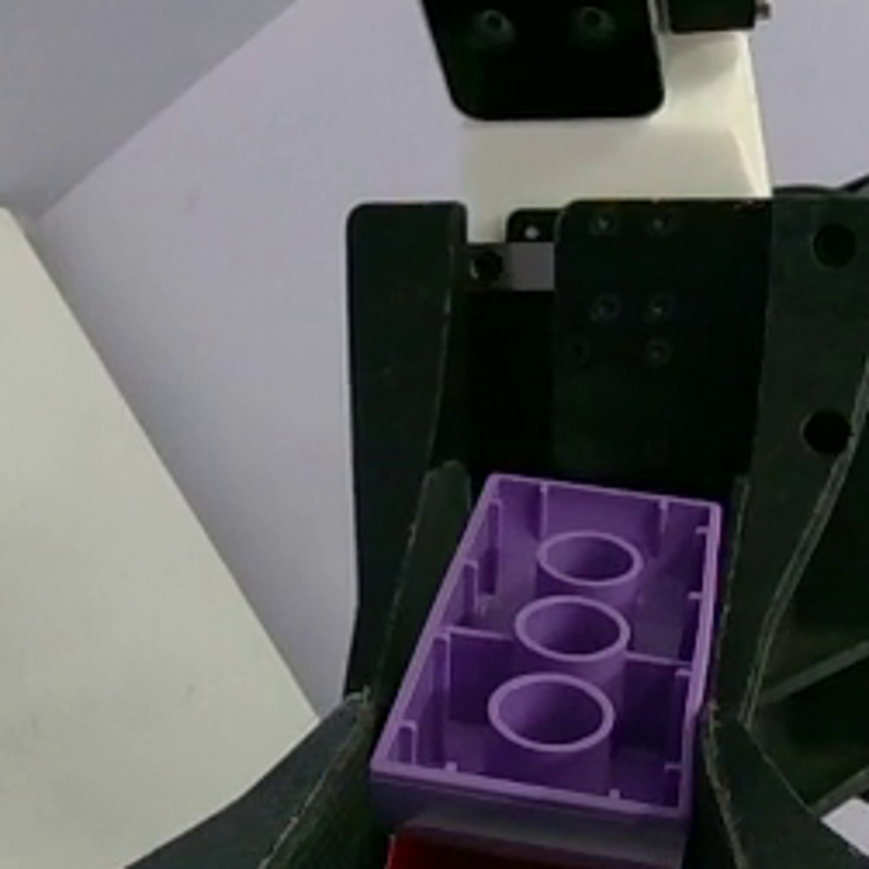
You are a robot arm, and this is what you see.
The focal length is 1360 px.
width of the purple lego in scene = 0.031 metres
depth at the purple lego = 0.142 metres
